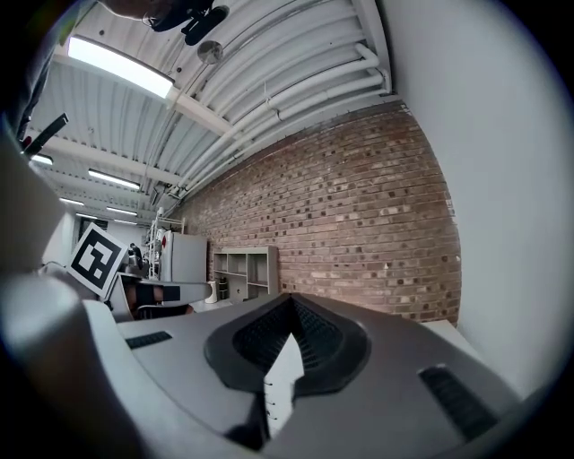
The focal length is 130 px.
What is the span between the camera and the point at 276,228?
1235 mm

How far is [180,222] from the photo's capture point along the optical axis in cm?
243.0

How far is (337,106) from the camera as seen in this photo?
93.5 cm

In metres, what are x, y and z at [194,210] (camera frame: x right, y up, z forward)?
(-1.938, 0.362, 2.384)

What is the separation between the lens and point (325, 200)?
3.379 feet

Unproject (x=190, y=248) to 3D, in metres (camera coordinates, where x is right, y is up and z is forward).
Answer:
(-1.317, -0.271, 1.542)

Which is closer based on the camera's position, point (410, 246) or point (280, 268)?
point (410, 246)

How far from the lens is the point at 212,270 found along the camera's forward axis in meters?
1.75

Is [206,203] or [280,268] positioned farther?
[206,203]

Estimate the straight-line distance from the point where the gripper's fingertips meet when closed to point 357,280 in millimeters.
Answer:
904

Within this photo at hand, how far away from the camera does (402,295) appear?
663 mm

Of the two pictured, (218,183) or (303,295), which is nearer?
(303,295)

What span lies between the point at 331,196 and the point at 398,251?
0.61m

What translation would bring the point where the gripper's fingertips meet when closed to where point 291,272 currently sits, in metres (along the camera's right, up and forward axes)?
(0.017, -0.310, 0.985)

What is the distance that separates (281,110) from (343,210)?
1.10 m

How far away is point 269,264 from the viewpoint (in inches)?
42.02

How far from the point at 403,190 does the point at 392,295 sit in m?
0.69

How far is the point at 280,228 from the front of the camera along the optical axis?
1.22m

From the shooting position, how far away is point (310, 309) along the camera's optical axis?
0.267 ft

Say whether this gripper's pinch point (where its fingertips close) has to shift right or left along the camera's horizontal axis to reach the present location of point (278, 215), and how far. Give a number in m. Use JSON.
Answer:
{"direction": "left", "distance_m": 0.106}

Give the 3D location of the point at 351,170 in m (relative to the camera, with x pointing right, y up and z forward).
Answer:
(0.464, 0.443, 0.950)

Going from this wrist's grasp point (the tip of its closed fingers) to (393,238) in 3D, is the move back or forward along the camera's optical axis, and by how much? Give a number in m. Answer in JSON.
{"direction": "forward", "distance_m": 0.644}

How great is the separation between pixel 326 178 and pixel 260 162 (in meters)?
0.88

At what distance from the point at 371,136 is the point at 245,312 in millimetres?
1323

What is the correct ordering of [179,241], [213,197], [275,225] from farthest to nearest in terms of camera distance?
[213,197], [179,241], [275,225]

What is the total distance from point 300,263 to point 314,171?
78.1 cm

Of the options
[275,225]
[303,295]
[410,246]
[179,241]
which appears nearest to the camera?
[303,295]
